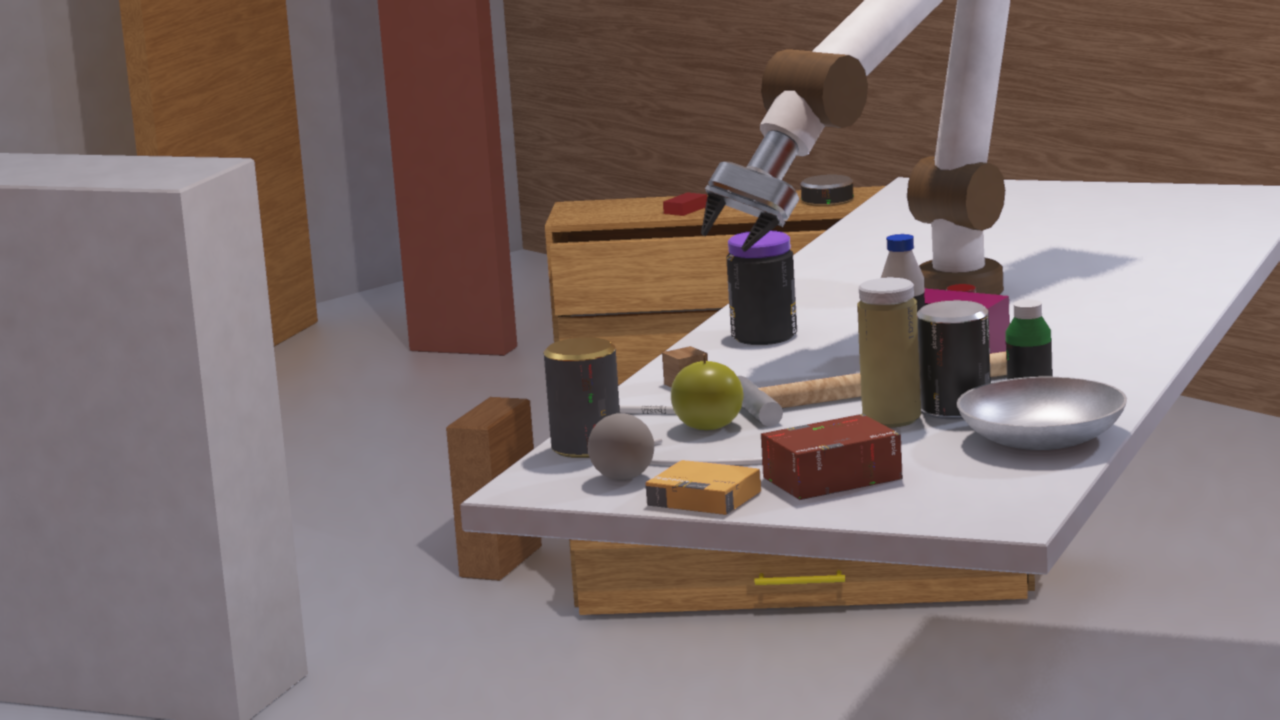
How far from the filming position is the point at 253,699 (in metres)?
4.499

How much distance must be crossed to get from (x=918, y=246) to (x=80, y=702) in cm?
163.2

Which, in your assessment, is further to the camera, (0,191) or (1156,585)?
(1156,585)

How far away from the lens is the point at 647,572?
477.8 cm

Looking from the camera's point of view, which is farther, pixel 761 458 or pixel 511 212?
pixel 511 212

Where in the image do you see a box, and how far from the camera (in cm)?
(831,456), 281.9 cm

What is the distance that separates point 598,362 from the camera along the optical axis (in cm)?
296.4

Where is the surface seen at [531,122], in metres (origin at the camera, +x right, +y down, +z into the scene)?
(-0.267, -0.585, 7.189)

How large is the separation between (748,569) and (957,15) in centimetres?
151.8

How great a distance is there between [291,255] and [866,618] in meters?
2.325

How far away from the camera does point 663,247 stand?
4.608 metres

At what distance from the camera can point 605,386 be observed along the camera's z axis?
117.13 inches

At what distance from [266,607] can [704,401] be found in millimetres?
1676

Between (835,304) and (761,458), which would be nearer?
(761,458)

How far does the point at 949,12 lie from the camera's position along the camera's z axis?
602.6 cm

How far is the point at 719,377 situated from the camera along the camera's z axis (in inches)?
119.02

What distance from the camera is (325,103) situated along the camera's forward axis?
22.538ft

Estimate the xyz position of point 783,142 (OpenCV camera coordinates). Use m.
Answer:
(0.157, -0.237, 3.185)

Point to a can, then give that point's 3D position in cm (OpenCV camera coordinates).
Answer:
(952, 354), at (32.2, -0.6, 300.9)
